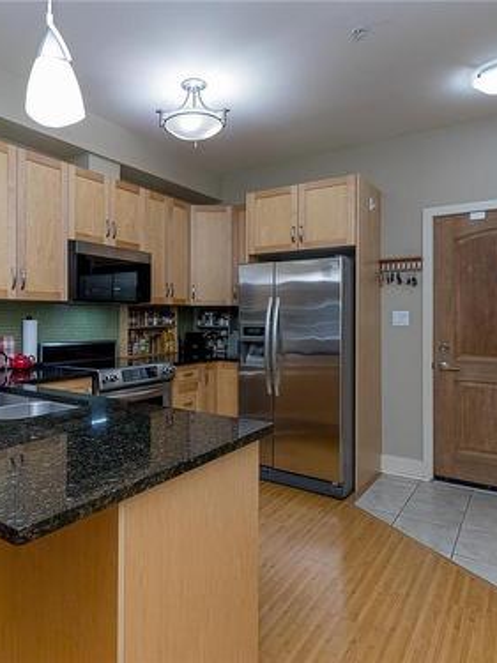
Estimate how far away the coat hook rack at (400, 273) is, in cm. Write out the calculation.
Edge pixels: (378, 270), (421, 270)
Actual size ≈ 34.5 cm
Size in pixels = 421 - 378 = 43 px
Focal length ≈ 490 px
Depth = focal length * actual size / size in pixels = 490 * 34.5 / 43 = 393.1 cm
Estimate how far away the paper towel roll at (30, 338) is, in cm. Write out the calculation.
Edge pixels: (30, 316), (30, 357)
Actual size ≈ 27.8 cm
Size in pixels = 357 - 316 = 41 px
Depth = focal length * actual size / size in pixels = 490 * 27.8 / 41 = 332.2 cm
